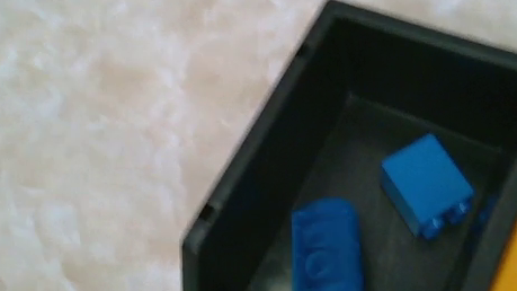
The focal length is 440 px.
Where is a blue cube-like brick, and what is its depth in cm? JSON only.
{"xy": [424, 182], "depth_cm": 22.6}
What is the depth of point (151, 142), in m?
0.307
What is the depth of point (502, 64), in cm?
19.4
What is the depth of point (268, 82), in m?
0.307
